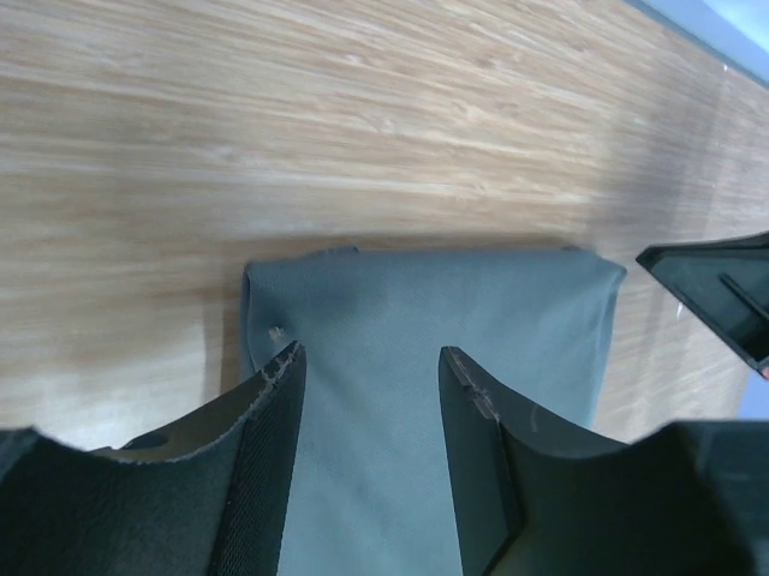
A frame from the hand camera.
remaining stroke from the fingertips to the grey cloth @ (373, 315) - 2.7 centimetres.
